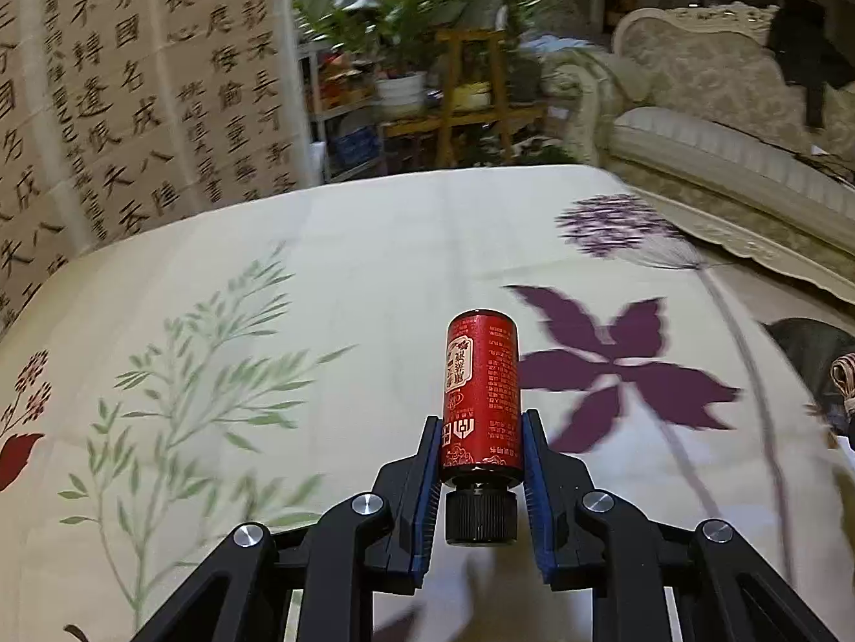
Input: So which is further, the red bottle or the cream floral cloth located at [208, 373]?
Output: cream floral cloth
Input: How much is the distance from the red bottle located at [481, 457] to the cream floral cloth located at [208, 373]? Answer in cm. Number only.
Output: 18.4
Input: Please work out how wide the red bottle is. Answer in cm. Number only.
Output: 2.1
